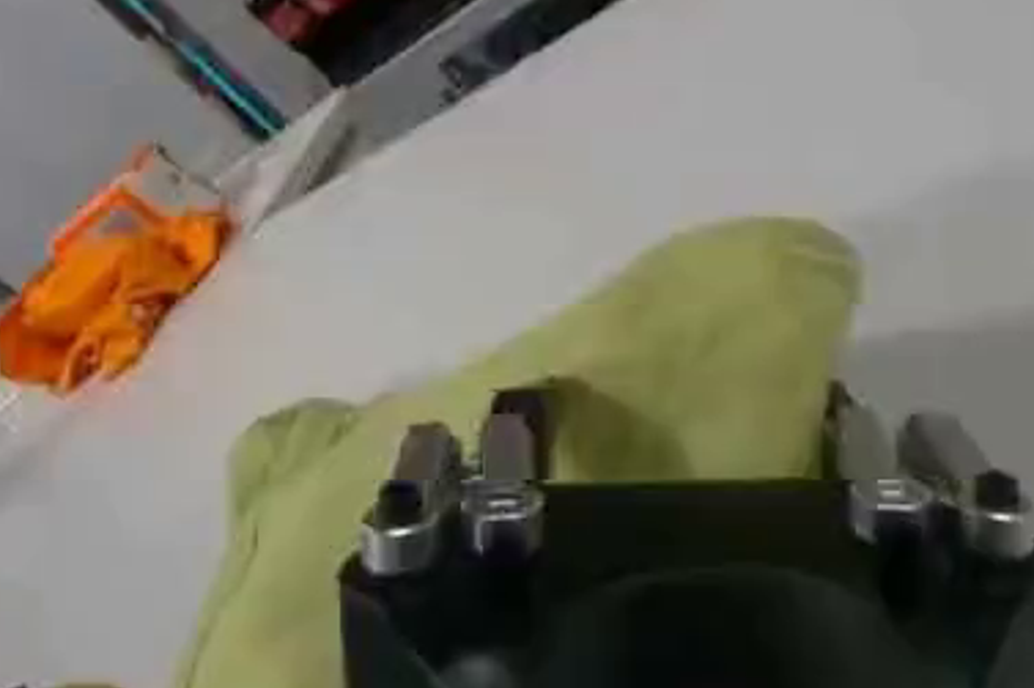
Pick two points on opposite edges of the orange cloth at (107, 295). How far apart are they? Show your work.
Real size ~ 20.9 cm
Endpoints: (24, 379), (189, 214)
Size in pixels = sqrt((189 - 24)**2 + (379 - 214)**2) = 233 px
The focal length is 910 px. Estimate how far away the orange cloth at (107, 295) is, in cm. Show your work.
Depth = focal length * real size / size in pixels = 910 * 20.9 / 233 = 81.6 cm
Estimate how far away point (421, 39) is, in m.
1.125
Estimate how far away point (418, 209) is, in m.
0.530
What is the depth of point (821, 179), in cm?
30.2
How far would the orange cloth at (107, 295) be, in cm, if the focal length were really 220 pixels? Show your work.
Depth = focal length * real size / size in pixels = 220 * 20.9 / 233 = 19.7 cm
